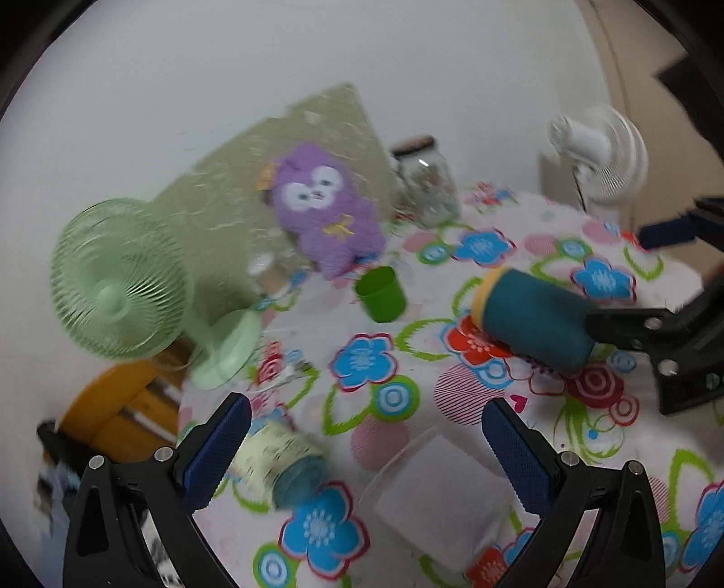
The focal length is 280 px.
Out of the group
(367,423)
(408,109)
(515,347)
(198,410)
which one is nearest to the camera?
(515,347)

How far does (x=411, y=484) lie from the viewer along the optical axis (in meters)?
0.129

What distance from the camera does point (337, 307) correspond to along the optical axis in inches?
15.26

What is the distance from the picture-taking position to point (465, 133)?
0.491m

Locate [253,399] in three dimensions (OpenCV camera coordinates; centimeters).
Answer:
(-14.3, 10.9, 32.9)

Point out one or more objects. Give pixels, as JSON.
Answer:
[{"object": "white cup", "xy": [441, 493]}]

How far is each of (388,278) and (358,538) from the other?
0.269 m

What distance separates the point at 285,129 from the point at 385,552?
0.568m

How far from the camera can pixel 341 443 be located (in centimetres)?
23.7

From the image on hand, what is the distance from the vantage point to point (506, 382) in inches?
8.19

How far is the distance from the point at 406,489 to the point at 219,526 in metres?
0.238

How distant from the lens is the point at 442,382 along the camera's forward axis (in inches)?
9.33

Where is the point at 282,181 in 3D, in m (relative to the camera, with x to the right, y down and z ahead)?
(-0.129, -0.211, 0.389)

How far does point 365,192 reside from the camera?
49.3cm

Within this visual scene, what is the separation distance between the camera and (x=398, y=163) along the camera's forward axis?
0.376 meters

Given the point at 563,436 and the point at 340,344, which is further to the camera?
the point at 340,344

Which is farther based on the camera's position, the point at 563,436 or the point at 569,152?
the point at 569,152

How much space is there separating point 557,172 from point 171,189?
99.6 centimetres
